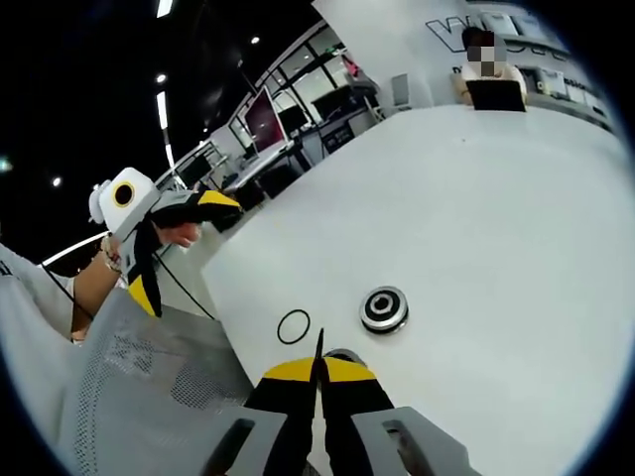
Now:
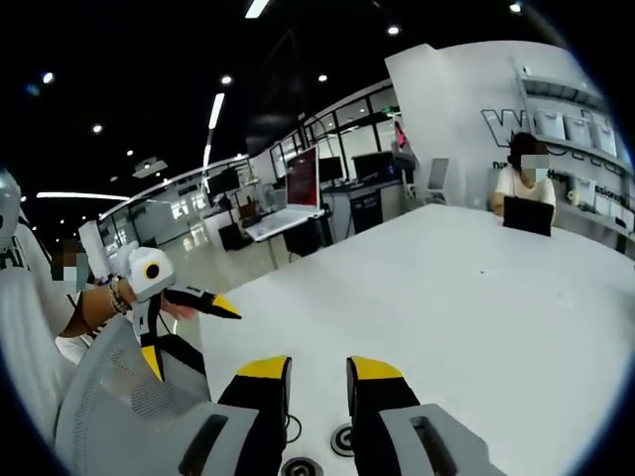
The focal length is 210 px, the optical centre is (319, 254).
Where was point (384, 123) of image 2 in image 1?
[332, 61]
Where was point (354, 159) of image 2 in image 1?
[314, 103]
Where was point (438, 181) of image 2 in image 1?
[402, 97]
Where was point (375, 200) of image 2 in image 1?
[346, 132]
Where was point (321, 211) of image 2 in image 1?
[291, 142]
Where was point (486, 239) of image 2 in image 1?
[461, 120]
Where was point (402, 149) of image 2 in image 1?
[357, 77]
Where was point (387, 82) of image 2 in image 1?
[321, 23]
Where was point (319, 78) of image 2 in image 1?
[252, 41]
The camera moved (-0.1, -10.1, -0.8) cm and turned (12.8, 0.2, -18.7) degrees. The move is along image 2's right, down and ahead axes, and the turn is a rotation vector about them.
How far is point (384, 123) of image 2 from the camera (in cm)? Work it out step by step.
In image 1: (332, 61)
Lens distortion: too large to triangulate
Estimated depth ≈ 303.2 cm
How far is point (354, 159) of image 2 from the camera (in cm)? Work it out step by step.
In image 1: (314, 103)
Lens distortion: too large to triangulate
Estimated depth ≈ 340.2 cm
